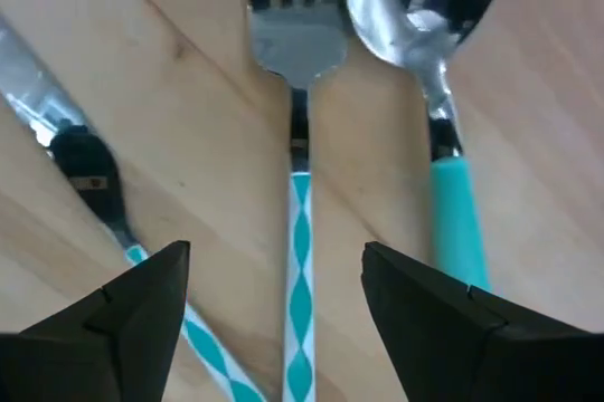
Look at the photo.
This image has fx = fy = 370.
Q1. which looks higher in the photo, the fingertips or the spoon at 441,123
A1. the spoon at 441,123

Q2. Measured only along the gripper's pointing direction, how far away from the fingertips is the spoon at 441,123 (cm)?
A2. approx. 2.0 cm

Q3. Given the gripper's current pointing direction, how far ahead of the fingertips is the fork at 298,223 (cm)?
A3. approx. 2.5 cm

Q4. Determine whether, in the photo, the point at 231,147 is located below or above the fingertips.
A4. above

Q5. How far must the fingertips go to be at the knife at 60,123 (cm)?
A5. approx. 9.1 cm

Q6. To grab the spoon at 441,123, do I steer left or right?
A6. right

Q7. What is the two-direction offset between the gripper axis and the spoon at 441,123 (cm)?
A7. right 5.0 cm, up 3.9 cm

